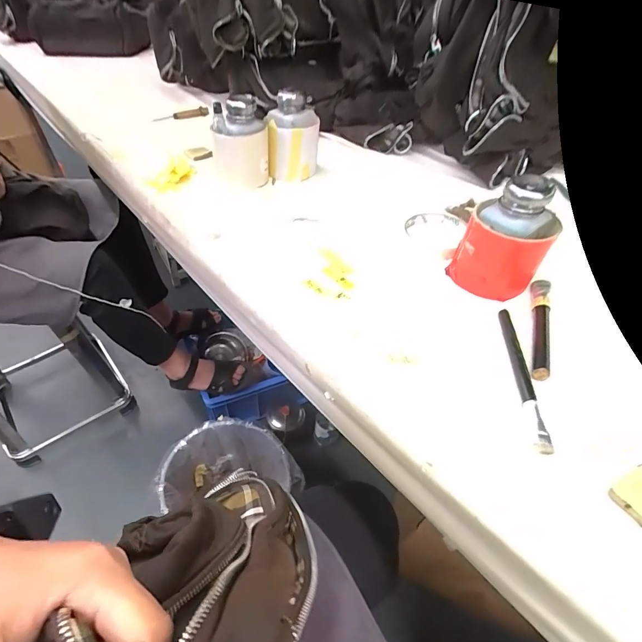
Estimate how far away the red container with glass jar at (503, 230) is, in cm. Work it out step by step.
Edge pixels: (544, 176), (472, 294)
Physical size across the line of sight ≈ 13.9 cm
Size in the image = √((544 - 472)² + (294 - 176)²) = 138 px
Focal length ≈ 370 px
Distance = focal length × physical size / size in the image = 370 × 13.9 / 138 = 37.3 cm
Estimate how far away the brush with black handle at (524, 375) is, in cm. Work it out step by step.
Edge pixels: (499, 310), (547, 455)
Physical size across the line of sight ≈ 13.0 cm
Size in the image = √((547 - 499)² + (455 - 310)²) = 153 px
Distance = focal length × physical size / size in the image = 370 × 13.0 / 153 = 31.4 cm
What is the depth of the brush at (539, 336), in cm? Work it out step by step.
Edge pixels: (540, 279), (540, 381)
Physical size across the line of sight ≈ 9.6 cm
Size in the image = 381 - 279 = 102 px
Distance = focal length × physical size / size in the image = 370 × 9.6 / 102 = 34.8 cm
